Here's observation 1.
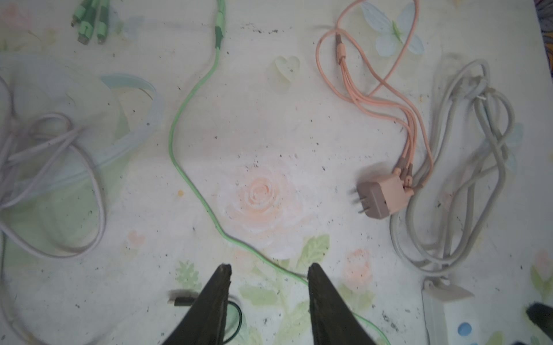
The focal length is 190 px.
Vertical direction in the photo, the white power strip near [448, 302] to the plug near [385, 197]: up.
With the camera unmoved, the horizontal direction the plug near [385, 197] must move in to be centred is left.
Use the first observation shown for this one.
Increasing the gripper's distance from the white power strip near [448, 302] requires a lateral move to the left.
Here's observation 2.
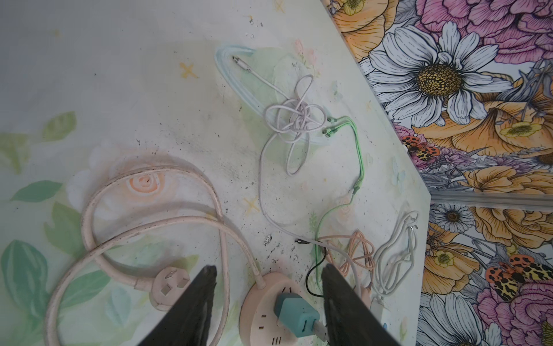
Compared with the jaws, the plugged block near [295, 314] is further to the right in the image.
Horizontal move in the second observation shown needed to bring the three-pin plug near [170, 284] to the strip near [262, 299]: right.
